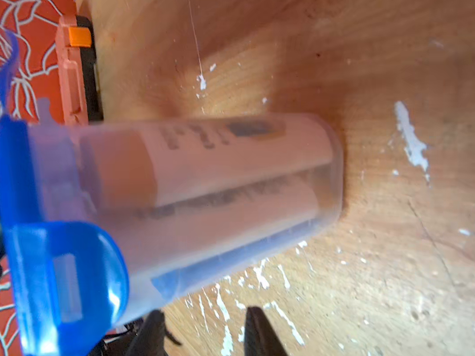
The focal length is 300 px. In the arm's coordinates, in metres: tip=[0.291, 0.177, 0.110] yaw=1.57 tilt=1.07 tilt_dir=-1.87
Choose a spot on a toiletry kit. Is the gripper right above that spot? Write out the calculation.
Toiletry kit: at (231, 157)
Spot straight below the gripper: (385, 248)
Gap right in the image: about -0.027 m
Gap up in the image: about 0.043 m
Image right, in the arm's axes = (cos(yaw), sin(yaw)) = (cos(1.57), sin(1.57)) = (0.001, 1.000)
Image up, in the arm's axes = (-sin(yaw), cos(yaw)) = (-1.000, 0.001)
Move = gap right * image right + gap up * image up = -0.027 * (0.001, 1.000) + 0.043 * (-1.000, 0.001) = (-0.043, -0.027) m
Target = tip + move = (0.291, 0.177) + (-0.043, -0.027) = (0.248, 0.150) m
Distance to move = sqrt((-0.043)^2 + (-0.027)^2) = 0.051 m
Lined up (within 0.02 m)? 0.051 >= 0.02, so no
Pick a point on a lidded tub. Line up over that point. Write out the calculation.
Lidded tub: at (204, 189)
Spot straight below the gripper: (385, 248)
Gap right in the image: about -0.022 m
Gap up in the image: about 0.034 m
Image right, in the arm's axes = (cos(yaw), sin(yaw)) = (cos(1.57), sin(1.57)) = (0.001, 1.000)
Image up, in the arm's axes = (-sin(yaw), cos(yaw)) = (-1.000, 0.001)
Move = gap right * image right + gap up * image up = -0.022 * (0.001, 1.000) + 0.034 * (-1.000, 0.001) = (-0.034, -0.022) m
Target = tip + move = (0.291, 0.177) + (-0.034, -0.022) = (0.257, 0.155) m
Distance to move = sqrt((-0.034)^2 + (-0.022)^2) = 0.040 m
Already lined up (within 0.02 m)? 0.040 >= 0.02, so no
